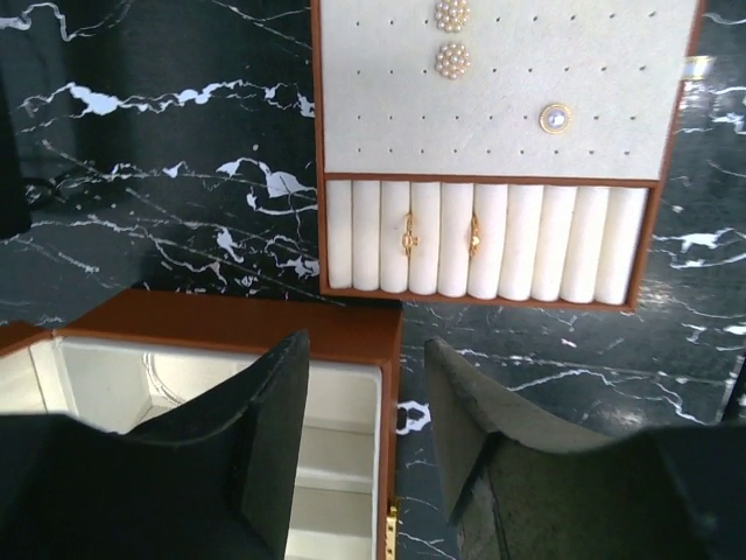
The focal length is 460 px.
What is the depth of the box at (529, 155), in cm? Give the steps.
Real span ≈ 15.4 cm
Opposite edges: (317, 155), (670, 155)
Span in pixels = 670 - 317 = 353 px
Distance from the camera = focal length · real span / span in pixels = 460 · 15.4 / 353 = 20.1 cm
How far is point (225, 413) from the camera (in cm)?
8.0
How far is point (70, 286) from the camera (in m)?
0.287
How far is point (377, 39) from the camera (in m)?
0.192
